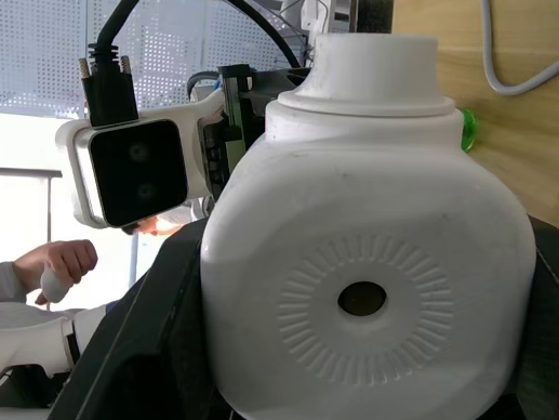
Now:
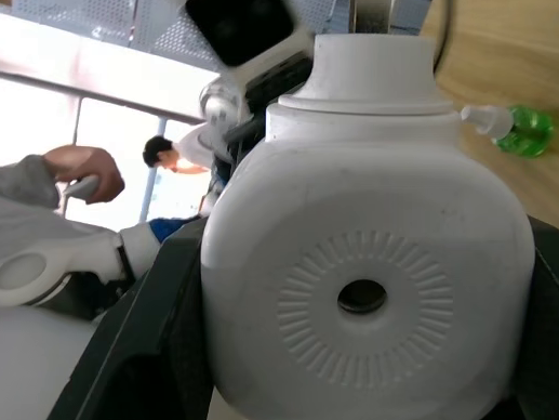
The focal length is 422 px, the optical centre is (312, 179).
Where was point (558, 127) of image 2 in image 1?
[479, 119]
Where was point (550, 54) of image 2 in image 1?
[461, 53]
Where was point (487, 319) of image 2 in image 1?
on the gripper
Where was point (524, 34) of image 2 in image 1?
[437, 39]
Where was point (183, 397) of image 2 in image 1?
on the gripper
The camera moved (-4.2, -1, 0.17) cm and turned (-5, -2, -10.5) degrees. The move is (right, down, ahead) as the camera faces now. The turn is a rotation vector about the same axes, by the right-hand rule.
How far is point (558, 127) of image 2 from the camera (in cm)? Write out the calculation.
Same point in image 1: (479, 119)
Lens distortion: small
With the camera's turn undone = (479, 119) rotated by (5, 2, 10.5) degrees = (510, 114)
Shift in x = 510 − 558 = -48 px
Pixels from centre = 510 − 312 = 198 px
Depth = (focal length × move right − pixels from centre × move ahead) ÷ shift = (422 × (-4.2) − 198 × 0.17) ÷ (-48) = (-1772.4 − 33.66) ÷ (-48) = -1806.06 ÷ (-48) = 37.6 cm
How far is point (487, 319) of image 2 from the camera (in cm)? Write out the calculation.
Same point in image 1: it moves with the camera, so can't triangulate
Estimated depth ≈ 7.1 cm
